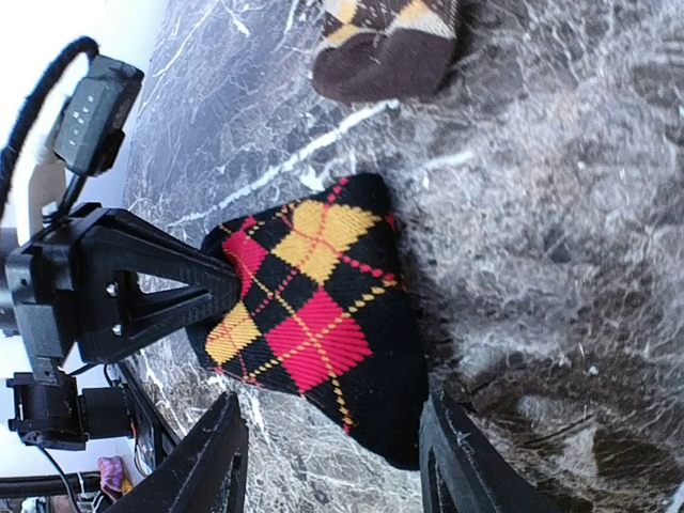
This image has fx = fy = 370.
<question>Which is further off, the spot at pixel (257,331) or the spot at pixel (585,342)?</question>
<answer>The spot at pixel (257,331)</answer>
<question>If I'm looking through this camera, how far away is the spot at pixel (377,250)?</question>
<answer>11.4 centimeters</answer>
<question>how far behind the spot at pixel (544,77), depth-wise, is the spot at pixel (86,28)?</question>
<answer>36.1 centimeters</answer>
